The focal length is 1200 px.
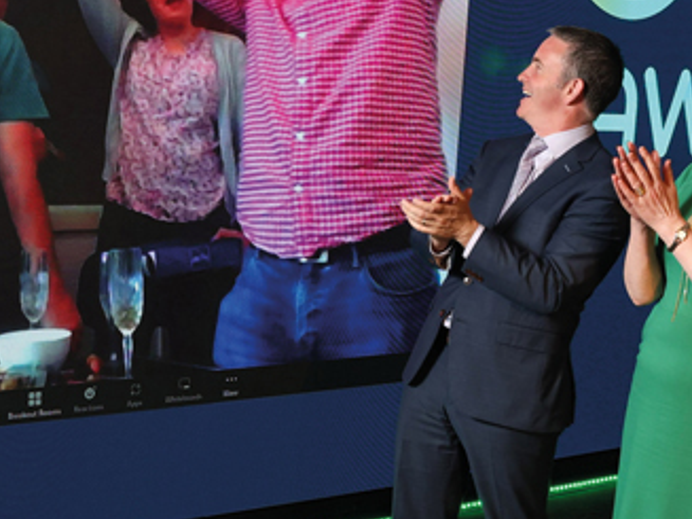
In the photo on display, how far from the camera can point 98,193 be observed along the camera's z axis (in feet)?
11.6

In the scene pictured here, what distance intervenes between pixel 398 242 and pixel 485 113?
0.62 meters

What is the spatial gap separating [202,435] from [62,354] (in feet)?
1.88

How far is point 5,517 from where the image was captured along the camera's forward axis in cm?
348

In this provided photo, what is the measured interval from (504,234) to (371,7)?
5.04 feet

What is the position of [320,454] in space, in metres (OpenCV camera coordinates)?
(-0.09, 0.67, 4.12)

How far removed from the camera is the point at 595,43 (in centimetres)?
268

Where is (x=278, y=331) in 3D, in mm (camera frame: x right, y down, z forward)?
(-226, 238, 3968)

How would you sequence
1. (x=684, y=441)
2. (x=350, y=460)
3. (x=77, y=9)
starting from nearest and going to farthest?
(x=684, y=441)
(x=77, y=9)
(x=350, y=460)

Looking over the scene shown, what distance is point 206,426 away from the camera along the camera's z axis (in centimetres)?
384

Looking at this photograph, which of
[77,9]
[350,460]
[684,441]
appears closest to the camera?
[684,441]

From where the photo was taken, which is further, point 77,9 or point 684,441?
point 77,9

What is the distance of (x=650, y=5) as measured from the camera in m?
4.85

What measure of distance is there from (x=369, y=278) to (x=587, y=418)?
4.29 feet

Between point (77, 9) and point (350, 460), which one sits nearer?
point (77, 9)

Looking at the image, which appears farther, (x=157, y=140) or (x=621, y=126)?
(x=621, y=126)

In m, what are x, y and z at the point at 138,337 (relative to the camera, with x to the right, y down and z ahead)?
(-0.64, 0.24, 3.66)

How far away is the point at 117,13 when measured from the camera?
3530 mm

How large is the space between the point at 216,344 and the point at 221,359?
0.05 metres

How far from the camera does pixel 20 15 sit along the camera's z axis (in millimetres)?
3337

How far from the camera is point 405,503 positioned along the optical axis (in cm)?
291

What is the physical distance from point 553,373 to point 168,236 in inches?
57.4

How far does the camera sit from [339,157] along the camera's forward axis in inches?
157
